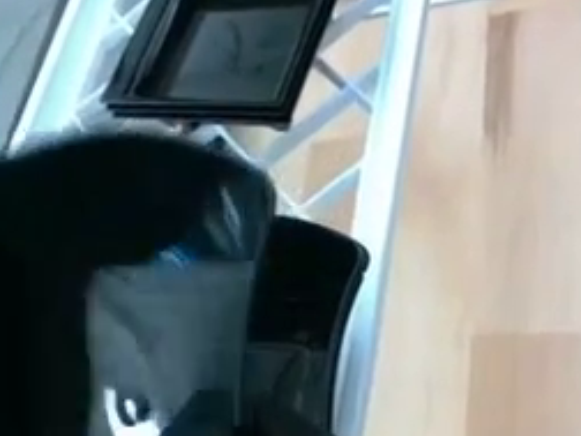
the surface at (x=536, y=430) camera depth: 11.6 inches.
farther one between the surface at (x=81, y=93) and the surface at (x=35, y=14): The surface at (x=35, y=14).
camera depth of the surface at (x=146, y=264): 5.2 inches.
depth of the surface at (x=238, y=134): 8.9 inches.
the surface at (x=10, y=3) compared to the surface at (x=312, y=305), nearer: The surface at (x=312, y=305).
line length the surface at (x=81, y=93) to the surface at (x=312, y=305): 6.0 inches.
